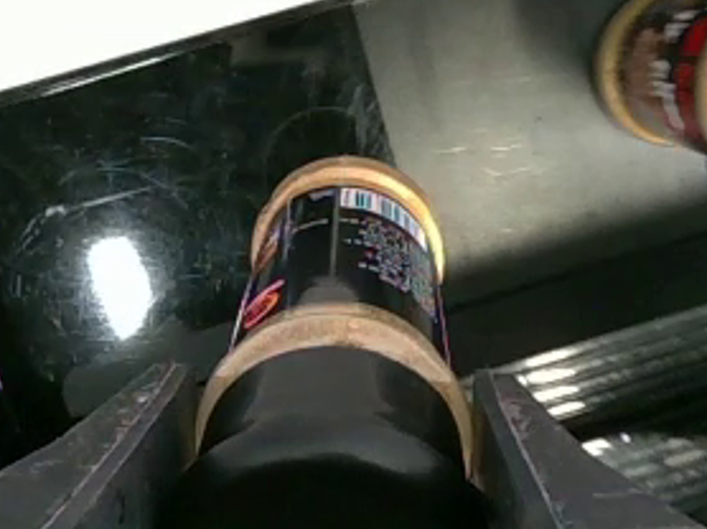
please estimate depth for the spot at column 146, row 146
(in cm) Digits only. 25.0
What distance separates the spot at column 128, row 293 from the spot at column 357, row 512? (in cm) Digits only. 16.2
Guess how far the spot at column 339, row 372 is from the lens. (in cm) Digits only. 12.2
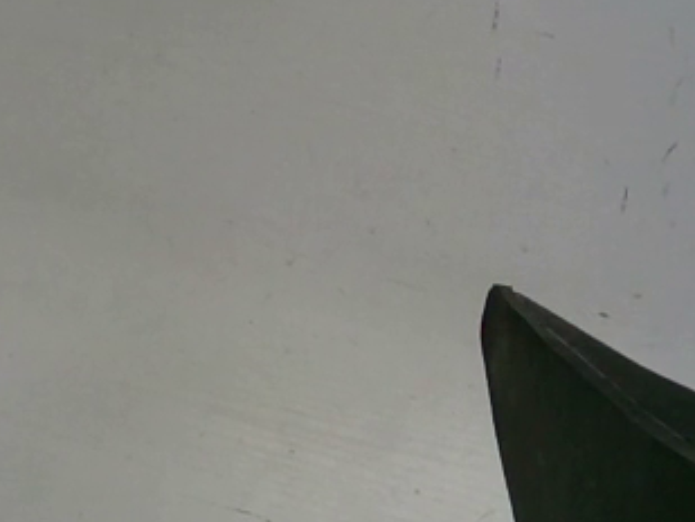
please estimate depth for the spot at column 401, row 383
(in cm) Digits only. 45.2
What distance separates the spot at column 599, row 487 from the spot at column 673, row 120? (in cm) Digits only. 45.7
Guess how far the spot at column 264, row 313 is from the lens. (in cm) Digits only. 45.9
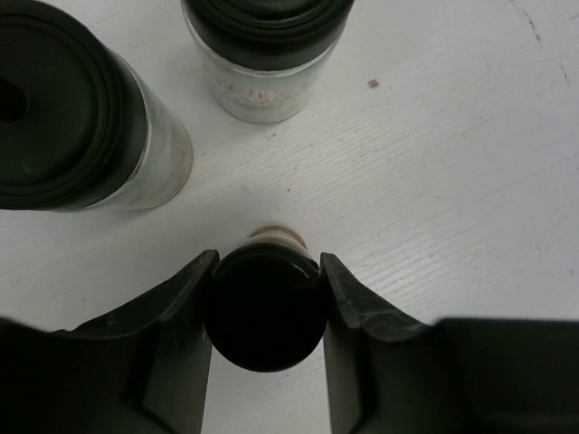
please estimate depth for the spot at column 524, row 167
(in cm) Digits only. 22.8
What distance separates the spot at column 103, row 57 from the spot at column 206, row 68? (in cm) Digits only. 5.8
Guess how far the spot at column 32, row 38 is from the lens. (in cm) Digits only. 9.7
